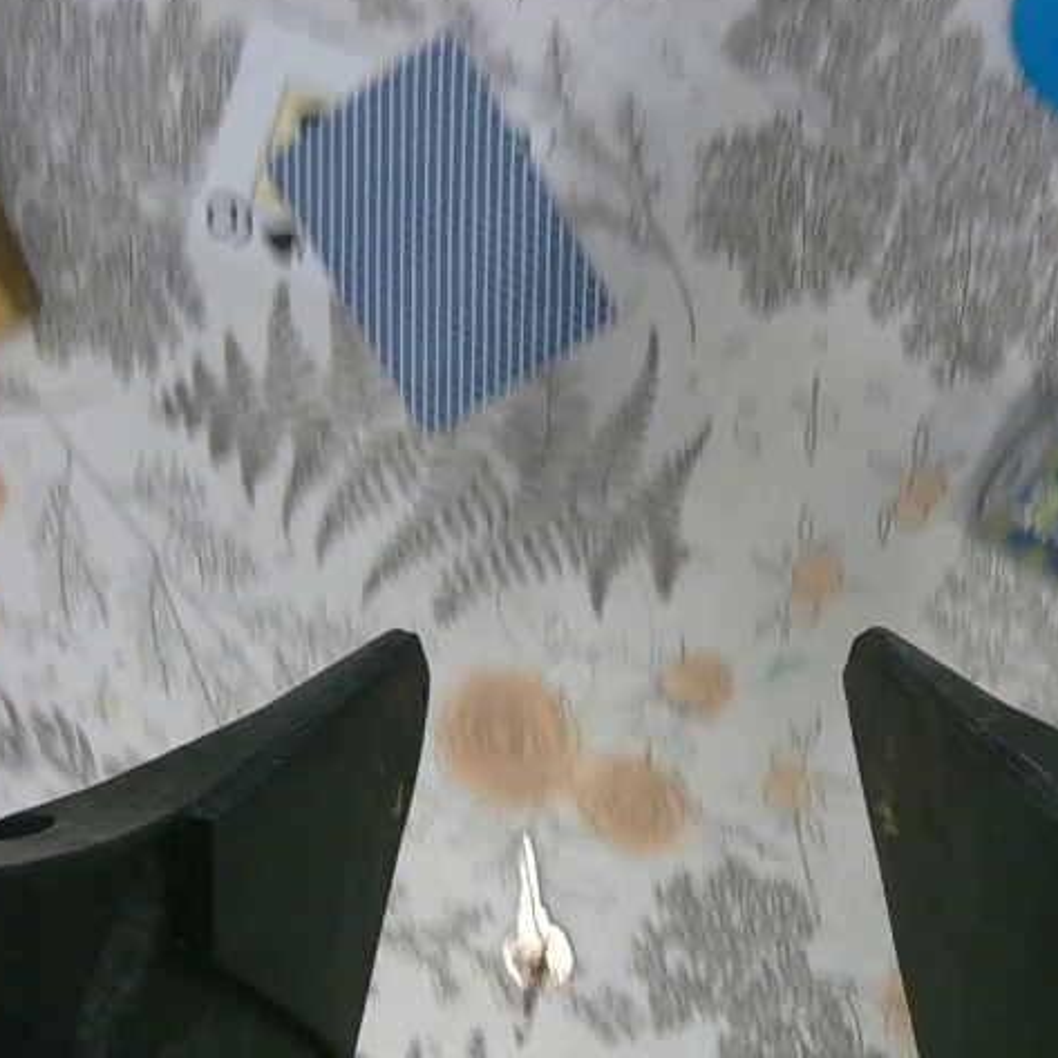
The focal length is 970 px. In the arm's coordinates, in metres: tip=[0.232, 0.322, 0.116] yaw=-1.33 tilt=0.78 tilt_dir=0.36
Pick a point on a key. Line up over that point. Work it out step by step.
Key: at (535, 951)
Spot straight below the gripper: (690, 557)
Gap right in the picture ≈ -0.046 m
Gap up in the picture ≈ -0.115 m
Picture right, in the arm's axes = (cos(yaw), sin(yaw)) = (cos(-1.33), sin(-1.33)) = (0.238, -0.971)
Picture up, in the arm's axes = (-sin(yaw), cos(yaw)) = (0.971, 0.238)
Move = gap right × picture right + gap up × picture up = -0.046 × (0.238, -0.971) + (-0.115) × (0.971, 0.238) = (-0.123, 0.017) m
Goal = tip + move = (0.232, 0.322) + (-0.123, 0.017) = (0.109, 0.339) m
Length of the move = √((-0.123)² + 0.017²) = 0.124 m
Lined up before the move (within 0.02 m)? 0.124 ≥ 0.02, so no
